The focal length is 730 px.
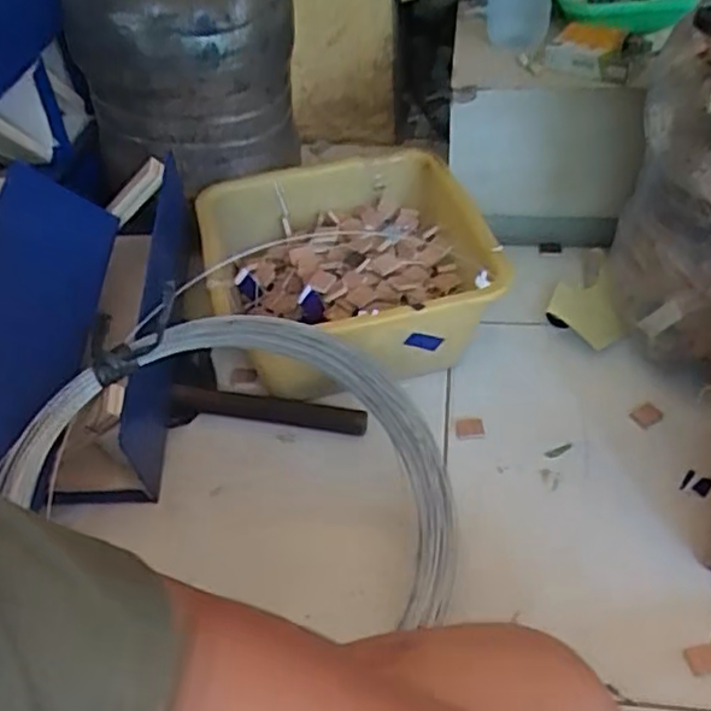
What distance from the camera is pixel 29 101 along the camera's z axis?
803 mm

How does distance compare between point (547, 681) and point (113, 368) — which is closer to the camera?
point (547, 681)

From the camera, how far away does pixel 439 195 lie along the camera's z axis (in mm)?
797

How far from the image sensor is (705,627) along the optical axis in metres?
0.54

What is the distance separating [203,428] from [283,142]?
326mm

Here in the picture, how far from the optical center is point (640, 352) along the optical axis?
71.7 cm

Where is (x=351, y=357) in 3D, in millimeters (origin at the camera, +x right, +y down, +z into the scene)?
(-4, 2, 608)

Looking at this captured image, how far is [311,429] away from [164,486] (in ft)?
0.50

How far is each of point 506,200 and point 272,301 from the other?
31.7cm

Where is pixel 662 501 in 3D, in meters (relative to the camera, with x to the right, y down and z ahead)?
(0.265, 0.127, 0.628)

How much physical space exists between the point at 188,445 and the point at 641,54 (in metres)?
0.59

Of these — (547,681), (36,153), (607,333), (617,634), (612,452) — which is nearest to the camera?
(547,681)

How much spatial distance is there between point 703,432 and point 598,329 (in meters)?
0.15

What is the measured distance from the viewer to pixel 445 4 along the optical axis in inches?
38.52

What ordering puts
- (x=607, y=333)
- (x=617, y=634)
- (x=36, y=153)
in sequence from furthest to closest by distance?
1. (x=36, y=153)
2. (x=607, y=333)
3. (x=617, y=634)

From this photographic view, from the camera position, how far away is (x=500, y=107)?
2.500 feet

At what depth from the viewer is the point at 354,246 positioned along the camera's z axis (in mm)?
755

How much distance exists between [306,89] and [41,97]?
35.0cm

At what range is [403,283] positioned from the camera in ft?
2.36

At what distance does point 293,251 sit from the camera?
0.76 metres

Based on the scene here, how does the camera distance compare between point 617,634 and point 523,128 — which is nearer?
point 617,634

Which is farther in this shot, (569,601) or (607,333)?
(607,333)

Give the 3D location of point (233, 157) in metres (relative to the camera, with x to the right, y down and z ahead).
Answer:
(-0.131, -0.211, 0.790)
